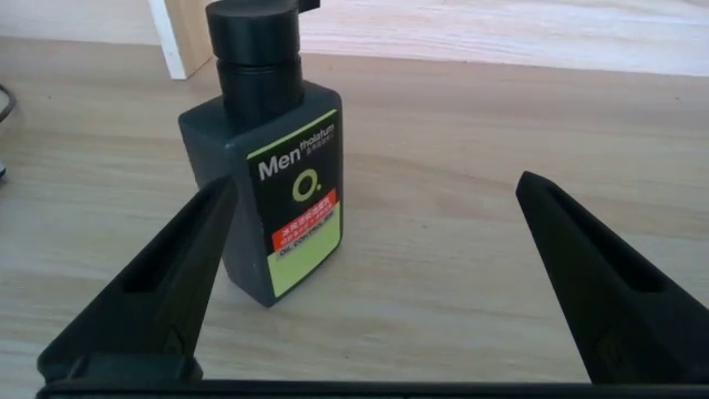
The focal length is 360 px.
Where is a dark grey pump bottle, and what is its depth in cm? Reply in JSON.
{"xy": [277, 190], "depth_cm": 15.5}
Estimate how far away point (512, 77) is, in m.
0.410
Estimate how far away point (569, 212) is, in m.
0.100
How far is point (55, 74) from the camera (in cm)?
39.1
